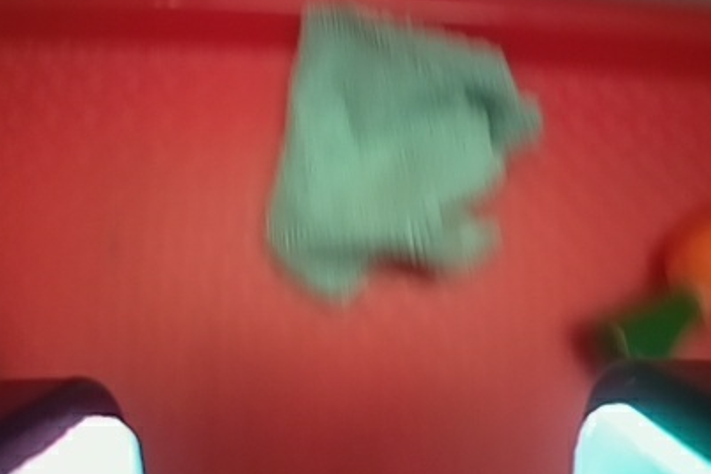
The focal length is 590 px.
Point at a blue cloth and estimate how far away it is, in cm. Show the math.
Location: (391, 151)
Endpoints: (385, 262), (429, 29)
Size in the image = sqrt((429 - 385)^2 + (262 - 29)^2) = 237 px
Actual size: about 6.5 cm
Distance = focal length * actual size / size in the image = 590 * 6.5 / 237 = 16.2 cm
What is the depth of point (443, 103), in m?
0.15
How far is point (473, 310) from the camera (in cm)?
17.1
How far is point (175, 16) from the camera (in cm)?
17.4
